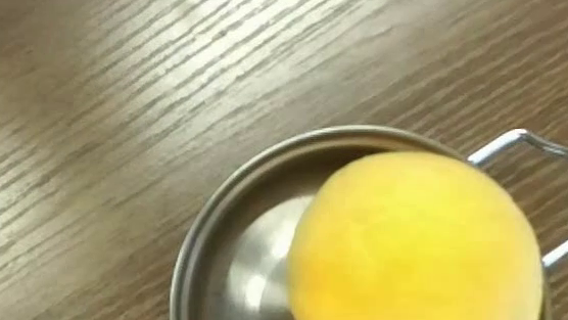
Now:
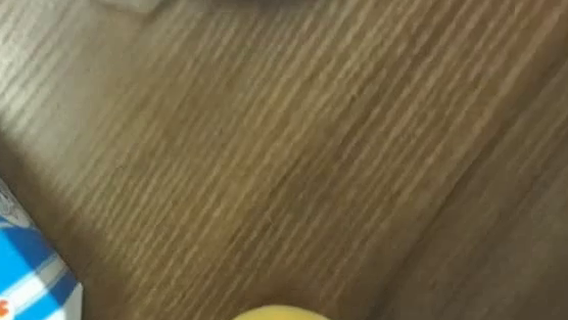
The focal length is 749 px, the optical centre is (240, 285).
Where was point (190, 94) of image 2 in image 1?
out of view
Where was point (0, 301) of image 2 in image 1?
out of view
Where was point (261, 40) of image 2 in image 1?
out of view
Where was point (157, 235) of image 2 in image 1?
out of view
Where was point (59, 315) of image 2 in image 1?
out of view
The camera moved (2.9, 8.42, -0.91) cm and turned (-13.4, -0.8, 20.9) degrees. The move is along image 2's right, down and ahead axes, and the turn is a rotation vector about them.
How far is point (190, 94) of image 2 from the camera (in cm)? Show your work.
Match in image 1: out of view, so can't triangulate
Depth ~ 24.7 cm
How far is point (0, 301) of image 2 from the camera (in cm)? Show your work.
Match in image 1: out of view, so can't triangulate
Depth ~ 21.9 cm
